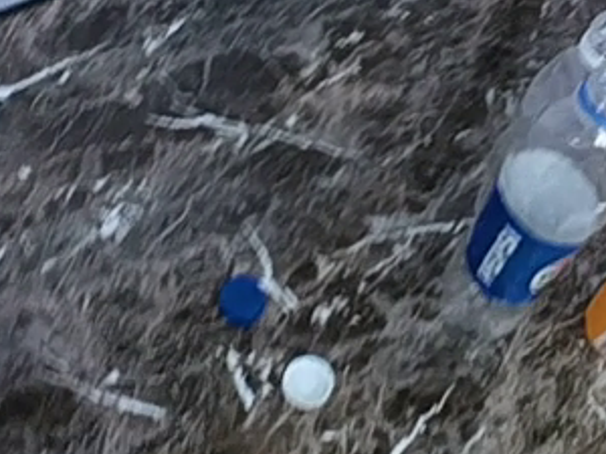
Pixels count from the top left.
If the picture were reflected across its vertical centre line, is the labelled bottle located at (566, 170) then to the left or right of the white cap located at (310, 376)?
Left.

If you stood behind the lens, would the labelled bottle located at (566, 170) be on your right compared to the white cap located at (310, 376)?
Yes.

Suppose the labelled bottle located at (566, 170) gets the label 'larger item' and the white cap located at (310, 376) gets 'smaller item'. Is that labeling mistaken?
No.

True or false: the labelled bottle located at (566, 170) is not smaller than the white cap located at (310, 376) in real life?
True.

